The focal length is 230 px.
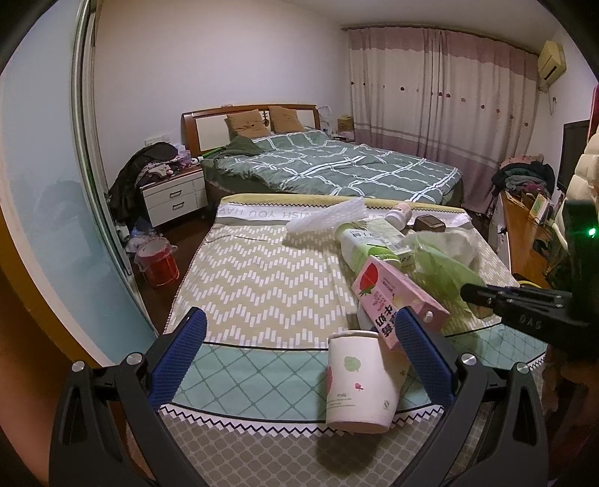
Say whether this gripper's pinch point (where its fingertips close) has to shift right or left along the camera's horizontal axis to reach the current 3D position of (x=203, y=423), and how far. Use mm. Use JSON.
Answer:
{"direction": "left", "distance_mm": 90}

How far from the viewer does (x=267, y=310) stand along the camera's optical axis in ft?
0.940

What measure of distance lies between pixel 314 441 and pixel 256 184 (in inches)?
55.90

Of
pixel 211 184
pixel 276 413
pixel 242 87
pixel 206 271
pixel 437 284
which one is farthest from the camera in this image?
pixel 242 87

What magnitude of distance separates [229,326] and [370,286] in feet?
0.569

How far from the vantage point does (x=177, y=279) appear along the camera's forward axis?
4.504 ft

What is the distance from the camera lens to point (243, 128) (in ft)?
6.996

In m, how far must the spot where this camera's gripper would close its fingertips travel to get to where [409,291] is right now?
0.107

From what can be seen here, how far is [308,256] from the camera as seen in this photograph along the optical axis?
1.255 feet

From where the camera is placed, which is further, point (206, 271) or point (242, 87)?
point (242, 87)

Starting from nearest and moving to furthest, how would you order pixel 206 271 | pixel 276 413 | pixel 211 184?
pixel 276 413 → pixel 206 271 → pixel 211 184

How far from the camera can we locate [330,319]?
0.275m

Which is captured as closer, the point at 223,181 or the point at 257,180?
the point at 257,180

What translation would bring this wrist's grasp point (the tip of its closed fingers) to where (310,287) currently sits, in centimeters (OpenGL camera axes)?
(1.7, -2.3, -19.2)

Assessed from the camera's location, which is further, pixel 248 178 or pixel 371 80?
pixel 371 80

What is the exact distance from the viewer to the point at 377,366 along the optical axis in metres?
0.165

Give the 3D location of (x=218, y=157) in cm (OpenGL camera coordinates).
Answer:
(-66.9, 75.1, -175.7)

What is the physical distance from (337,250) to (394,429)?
29.4cm

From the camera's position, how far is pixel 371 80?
2.701m

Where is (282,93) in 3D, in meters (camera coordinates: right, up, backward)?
(-0.196, 1.975, -2.493)

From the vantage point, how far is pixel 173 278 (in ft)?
4.412

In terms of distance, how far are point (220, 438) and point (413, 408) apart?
7.45 inches

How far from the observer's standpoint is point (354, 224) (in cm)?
41.1

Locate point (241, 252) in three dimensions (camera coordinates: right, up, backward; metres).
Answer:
(-0.098, -0.009, -0.389)

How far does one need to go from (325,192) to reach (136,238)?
1565mm

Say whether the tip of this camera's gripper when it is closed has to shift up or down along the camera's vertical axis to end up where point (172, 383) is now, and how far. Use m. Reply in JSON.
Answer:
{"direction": "down", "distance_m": 0.019}

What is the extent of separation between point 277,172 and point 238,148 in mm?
796
